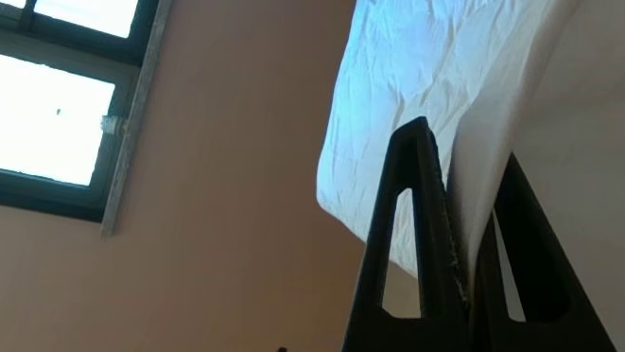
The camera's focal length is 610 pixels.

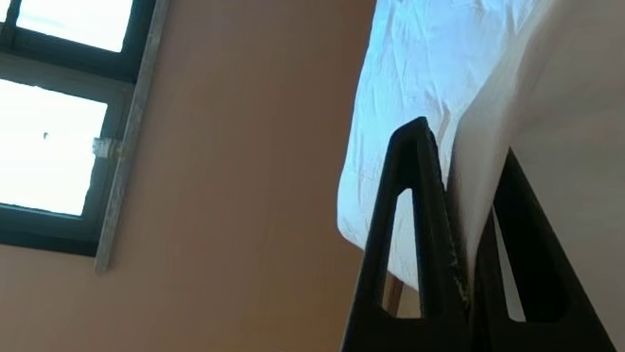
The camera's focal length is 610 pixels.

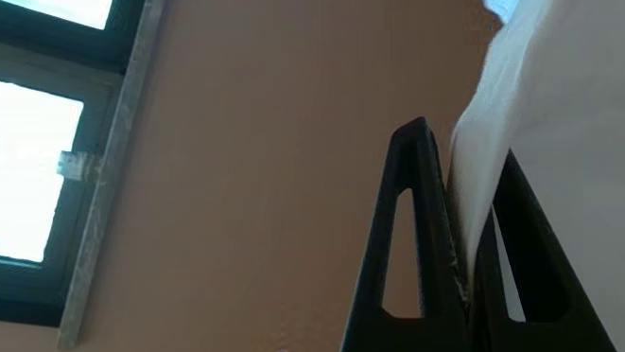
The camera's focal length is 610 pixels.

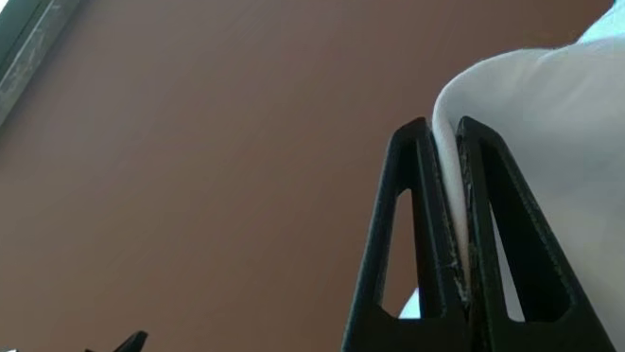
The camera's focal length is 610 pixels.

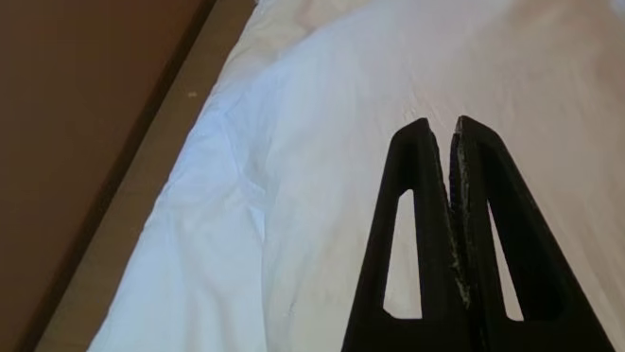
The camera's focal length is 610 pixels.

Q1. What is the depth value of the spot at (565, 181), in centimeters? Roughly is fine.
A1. Estimated at 36 centimetres.

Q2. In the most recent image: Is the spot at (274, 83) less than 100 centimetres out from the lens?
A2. yes

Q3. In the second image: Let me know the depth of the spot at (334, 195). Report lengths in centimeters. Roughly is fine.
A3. Somewhere near 224 centimetres.

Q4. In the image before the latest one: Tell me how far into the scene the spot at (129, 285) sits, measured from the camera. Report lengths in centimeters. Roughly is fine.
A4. The depth is 139 centimetres.

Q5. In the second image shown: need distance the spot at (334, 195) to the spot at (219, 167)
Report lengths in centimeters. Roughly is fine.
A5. 42 centimetres

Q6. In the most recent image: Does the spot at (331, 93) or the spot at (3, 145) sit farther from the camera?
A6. That's the spot at (3, 145).

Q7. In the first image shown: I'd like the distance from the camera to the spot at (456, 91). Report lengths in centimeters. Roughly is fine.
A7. Depth: 96 centimetres.

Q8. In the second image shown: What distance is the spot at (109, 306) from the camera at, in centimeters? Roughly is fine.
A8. It's about 209 centimetres away.

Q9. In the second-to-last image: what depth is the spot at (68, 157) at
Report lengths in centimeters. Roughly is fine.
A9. 129 centimetres, roughly.

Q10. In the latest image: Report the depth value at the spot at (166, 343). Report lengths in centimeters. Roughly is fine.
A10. Somewhere near 64 centimetres.

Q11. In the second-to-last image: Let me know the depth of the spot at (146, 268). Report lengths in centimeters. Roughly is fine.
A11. I'd estimate 138 centimetres.

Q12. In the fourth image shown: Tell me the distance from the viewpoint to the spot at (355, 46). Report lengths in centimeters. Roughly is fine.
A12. It's roughly 132 centimetres from the lens.

